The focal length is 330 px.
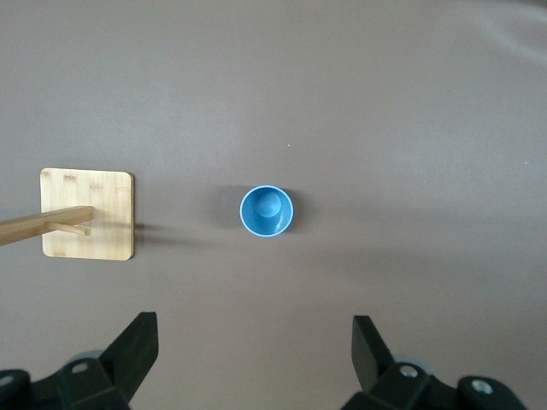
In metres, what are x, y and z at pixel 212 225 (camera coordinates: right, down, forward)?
(-0.116, 0.031, 0.604)

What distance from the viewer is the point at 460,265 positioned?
24.39 inches

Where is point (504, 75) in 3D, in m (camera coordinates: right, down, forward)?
(0.403, -0.235, 0.579)

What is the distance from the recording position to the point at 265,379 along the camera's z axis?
0.641 metres

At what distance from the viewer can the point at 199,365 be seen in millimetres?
636

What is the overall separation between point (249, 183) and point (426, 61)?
1.239ft

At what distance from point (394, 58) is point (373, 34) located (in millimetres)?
54

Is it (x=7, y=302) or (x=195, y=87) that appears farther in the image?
(x=7, y=302)

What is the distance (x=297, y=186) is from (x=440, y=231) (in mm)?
279

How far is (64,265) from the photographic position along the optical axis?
0.609 m

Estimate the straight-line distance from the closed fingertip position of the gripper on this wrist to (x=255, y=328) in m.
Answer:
0.493

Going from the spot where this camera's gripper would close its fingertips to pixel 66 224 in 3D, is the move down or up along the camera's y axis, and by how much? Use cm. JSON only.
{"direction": "up", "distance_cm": 3.8}

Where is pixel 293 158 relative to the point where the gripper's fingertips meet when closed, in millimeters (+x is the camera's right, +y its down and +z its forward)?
(41, -152, 427)

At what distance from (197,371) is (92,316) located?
0.737 feet

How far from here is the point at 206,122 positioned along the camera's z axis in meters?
0.581

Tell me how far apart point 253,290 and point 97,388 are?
0.539m

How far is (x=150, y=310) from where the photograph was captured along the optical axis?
62.2 cm

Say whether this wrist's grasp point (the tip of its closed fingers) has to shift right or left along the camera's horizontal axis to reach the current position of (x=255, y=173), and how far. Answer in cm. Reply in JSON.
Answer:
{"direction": "left", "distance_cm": 2.7}

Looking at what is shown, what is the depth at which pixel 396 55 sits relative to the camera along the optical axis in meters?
0.572

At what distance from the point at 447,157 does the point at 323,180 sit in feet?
0.749

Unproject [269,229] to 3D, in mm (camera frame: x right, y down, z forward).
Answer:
(-11, 34, 549)

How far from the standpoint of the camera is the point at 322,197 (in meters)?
0.600

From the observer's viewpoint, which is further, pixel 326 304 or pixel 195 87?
pixel 326 304

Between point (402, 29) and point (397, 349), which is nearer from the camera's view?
point (402, 29)

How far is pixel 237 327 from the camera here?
0.628 m
